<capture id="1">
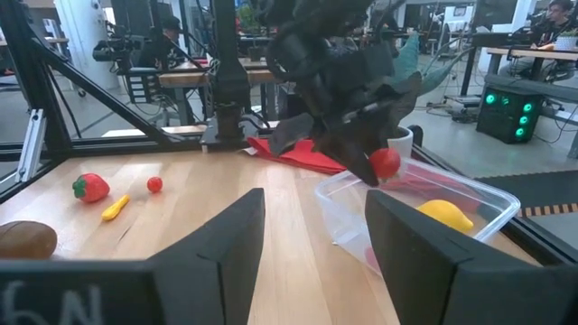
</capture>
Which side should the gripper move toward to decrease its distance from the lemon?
right
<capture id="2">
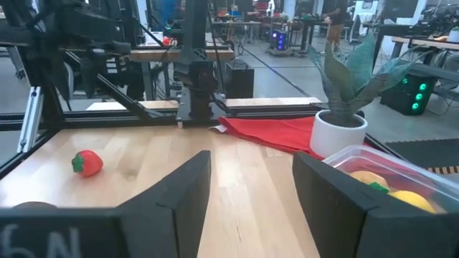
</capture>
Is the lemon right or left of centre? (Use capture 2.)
right
